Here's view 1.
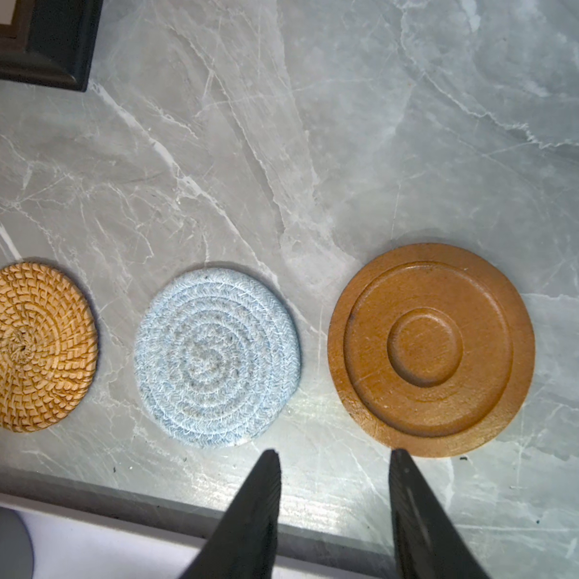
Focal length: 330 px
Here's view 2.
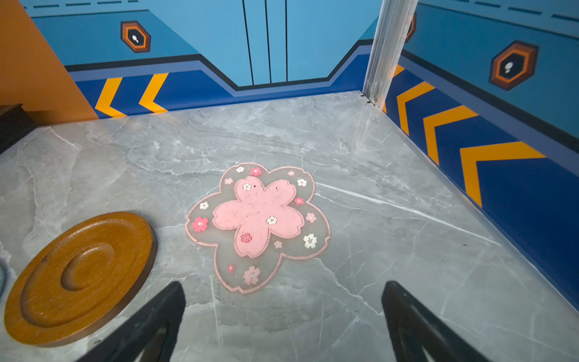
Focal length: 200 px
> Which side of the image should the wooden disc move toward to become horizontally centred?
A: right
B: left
A: right
